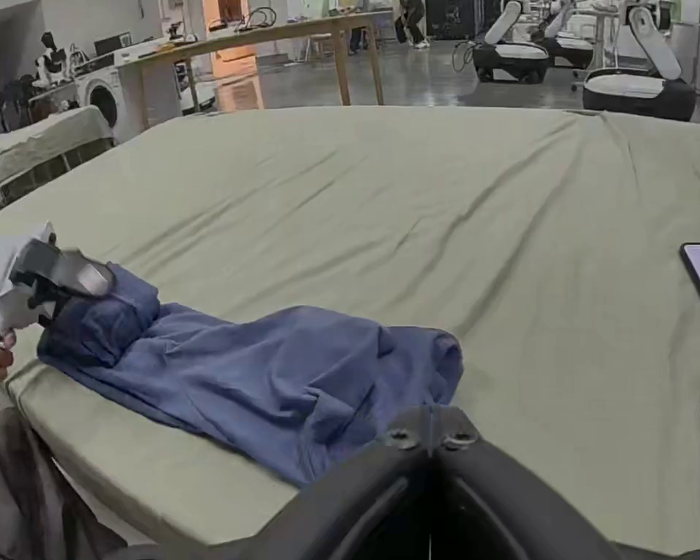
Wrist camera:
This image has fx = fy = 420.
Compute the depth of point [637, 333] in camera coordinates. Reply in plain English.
About 32.4 cm.

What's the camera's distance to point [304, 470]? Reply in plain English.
I'd say 27.2 cm.

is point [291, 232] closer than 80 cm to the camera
Yes.

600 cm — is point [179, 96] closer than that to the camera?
Yes.

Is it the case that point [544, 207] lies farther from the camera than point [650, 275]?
Yes.

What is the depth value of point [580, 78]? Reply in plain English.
Somewhere near 335.5 cm.

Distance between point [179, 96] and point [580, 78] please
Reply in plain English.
That's roughly 374.3 cm.

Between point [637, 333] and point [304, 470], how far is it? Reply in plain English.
Around 31.3 cm, point to point.

